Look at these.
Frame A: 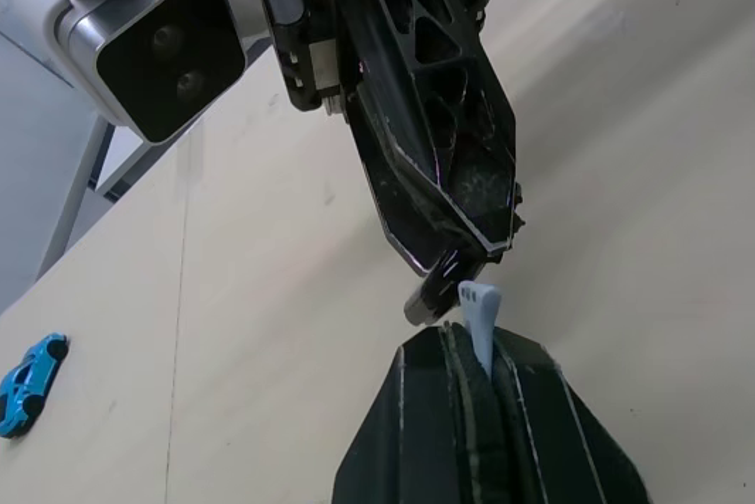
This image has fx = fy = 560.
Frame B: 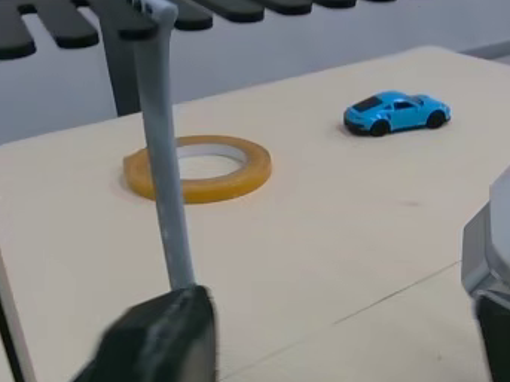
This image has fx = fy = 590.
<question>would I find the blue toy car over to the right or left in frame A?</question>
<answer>left</answer>
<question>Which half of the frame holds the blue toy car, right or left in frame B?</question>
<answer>right</answer>
